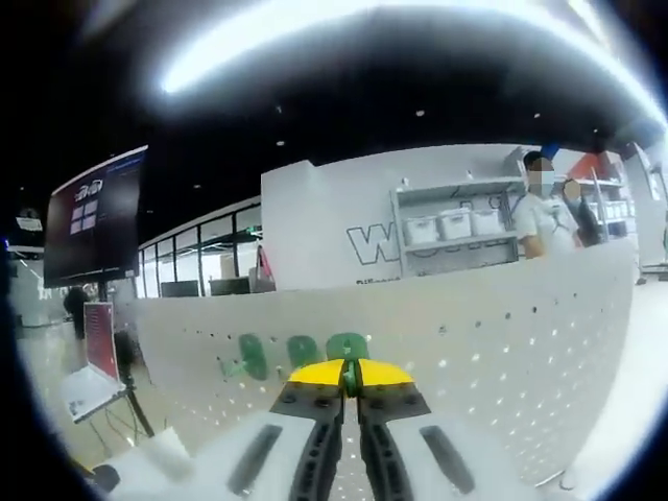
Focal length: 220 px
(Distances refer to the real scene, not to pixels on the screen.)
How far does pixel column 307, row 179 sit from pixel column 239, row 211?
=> Looks like 1752 mm.
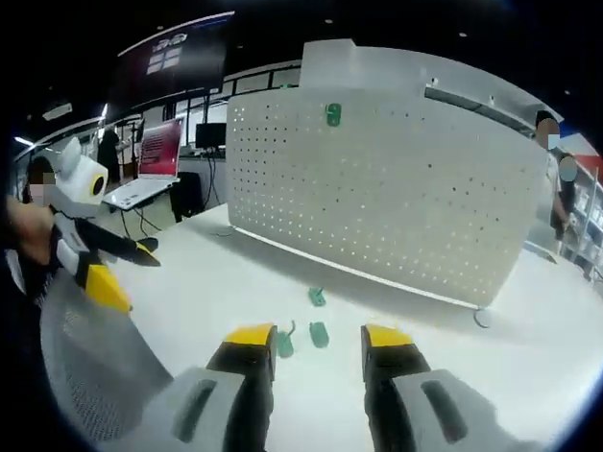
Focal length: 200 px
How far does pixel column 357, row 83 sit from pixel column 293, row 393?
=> Looks like 3074 mm.
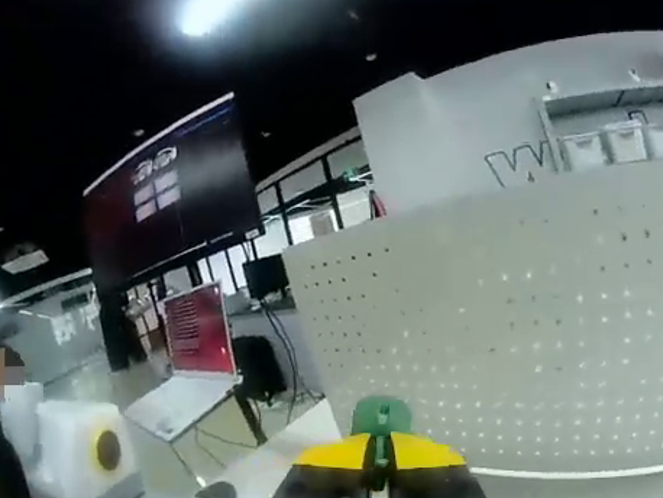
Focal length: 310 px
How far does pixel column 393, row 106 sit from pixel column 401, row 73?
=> Looks like 390 mm.
